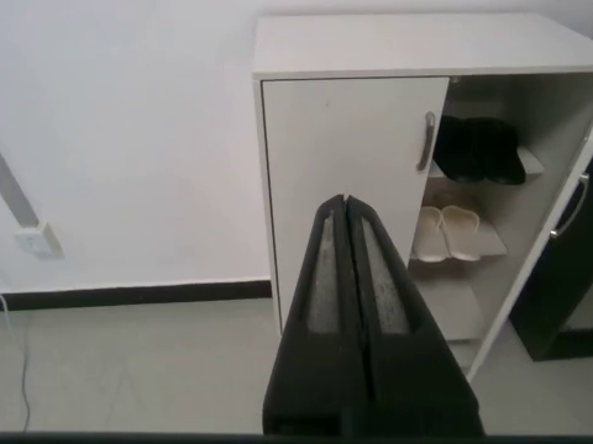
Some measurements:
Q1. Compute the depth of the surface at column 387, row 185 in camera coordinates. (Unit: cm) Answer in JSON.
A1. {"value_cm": 66.1}

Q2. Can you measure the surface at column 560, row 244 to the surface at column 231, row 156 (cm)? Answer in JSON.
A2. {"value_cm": 80.7}

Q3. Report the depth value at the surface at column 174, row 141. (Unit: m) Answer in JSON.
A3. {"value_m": 0.915}

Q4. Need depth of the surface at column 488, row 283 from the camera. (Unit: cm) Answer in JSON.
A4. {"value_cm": 98.8}

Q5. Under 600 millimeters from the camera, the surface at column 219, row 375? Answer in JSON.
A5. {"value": false}

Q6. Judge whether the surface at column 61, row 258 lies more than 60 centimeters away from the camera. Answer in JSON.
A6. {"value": true}

